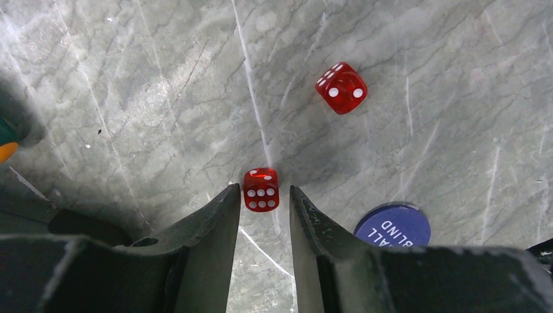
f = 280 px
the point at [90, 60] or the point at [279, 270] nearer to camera The point at [90, 60].
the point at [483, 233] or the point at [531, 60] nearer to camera The point at [531, 60].
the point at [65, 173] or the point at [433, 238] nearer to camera The point at [65, 173].
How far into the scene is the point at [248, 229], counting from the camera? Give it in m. 0.170 metres.
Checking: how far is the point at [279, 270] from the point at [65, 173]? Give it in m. 0.137 metres.
